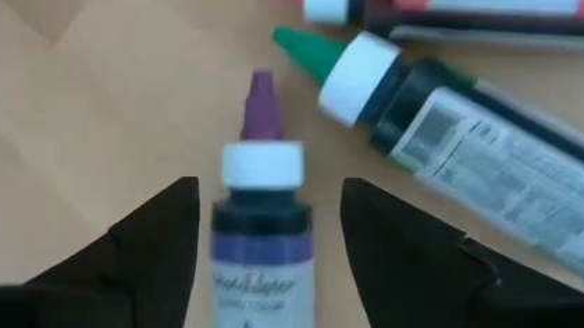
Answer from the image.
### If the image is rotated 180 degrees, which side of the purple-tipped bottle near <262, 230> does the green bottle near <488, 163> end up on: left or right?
Left

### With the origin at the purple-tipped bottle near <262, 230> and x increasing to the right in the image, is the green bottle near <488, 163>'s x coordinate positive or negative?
Positive

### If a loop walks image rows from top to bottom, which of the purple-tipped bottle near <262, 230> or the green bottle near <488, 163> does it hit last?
The purple-tipped bottle

